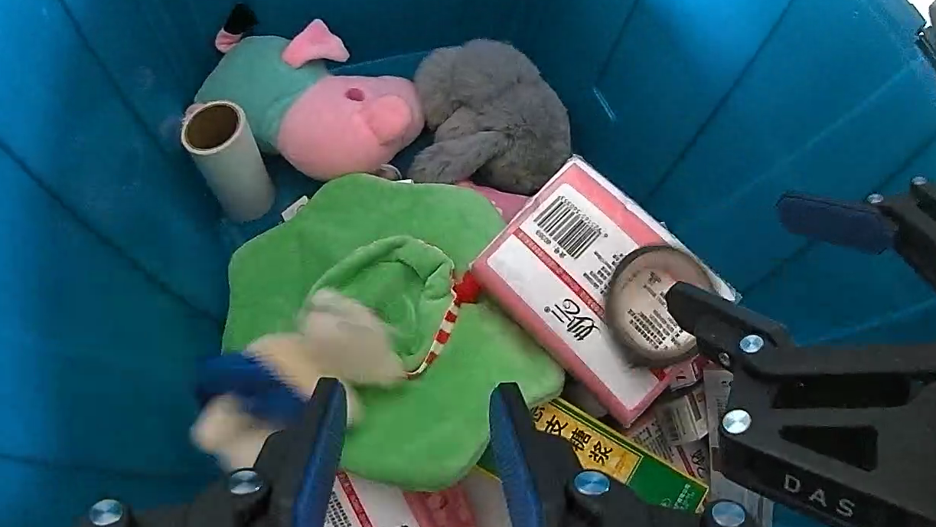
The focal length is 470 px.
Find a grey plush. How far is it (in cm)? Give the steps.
Pixel: (492, 116)
Endpoints: (421, 107), (570, 125)
Span in the image = sqrt((570 - 421)**2 + (125 - 107)**2) = 150 px
True span ~ 11.1 cm
Distance from the camera = focal length * true span / span in the image = 470 * 11.1 / 150 = 34.8 cm
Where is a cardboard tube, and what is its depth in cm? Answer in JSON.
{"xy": [228, 158], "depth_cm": 26.9}
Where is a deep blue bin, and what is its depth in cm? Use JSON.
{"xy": [33, 139], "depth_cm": 12.2}
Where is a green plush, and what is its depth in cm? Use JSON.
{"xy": [428, 426], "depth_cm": 19.4}
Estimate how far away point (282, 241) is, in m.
0.286
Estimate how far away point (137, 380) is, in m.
0.163
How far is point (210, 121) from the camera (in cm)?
27.2
